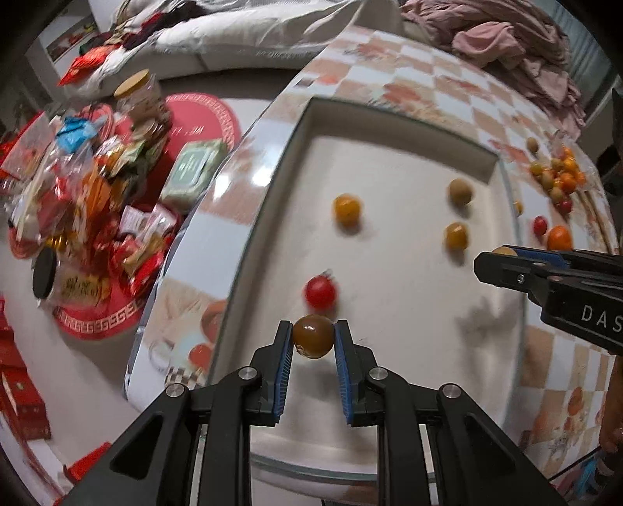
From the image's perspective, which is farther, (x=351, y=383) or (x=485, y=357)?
(x=485, y=357)

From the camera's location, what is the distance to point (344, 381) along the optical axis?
3.07 inches

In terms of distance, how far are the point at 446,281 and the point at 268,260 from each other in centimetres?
13.7

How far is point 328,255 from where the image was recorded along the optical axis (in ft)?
0.57

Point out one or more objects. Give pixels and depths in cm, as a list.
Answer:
- brown tomato (313,341): 11.1 cm
- white tray (447,354): 15.0 cm

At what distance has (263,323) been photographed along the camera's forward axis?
157 millimetres

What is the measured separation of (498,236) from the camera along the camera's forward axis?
176 millimetres

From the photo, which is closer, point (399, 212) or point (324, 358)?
point (324, 358)

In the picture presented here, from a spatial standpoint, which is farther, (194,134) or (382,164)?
(194,134)

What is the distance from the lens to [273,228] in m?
0.18

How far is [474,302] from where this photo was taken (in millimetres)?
162

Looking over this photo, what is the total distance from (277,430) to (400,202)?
200 mm

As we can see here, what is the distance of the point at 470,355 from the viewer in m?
0.15

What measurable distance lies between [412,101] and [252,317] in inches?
12.48

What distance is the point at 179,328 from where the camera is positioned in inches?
6.24

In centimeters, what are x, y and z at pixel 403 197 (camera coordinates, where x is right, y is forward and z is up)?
(7.7, 19.0, 5.8)

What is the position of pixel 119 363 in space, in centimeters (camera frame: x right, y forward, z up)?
(-41.3, 35.3, -20.8)
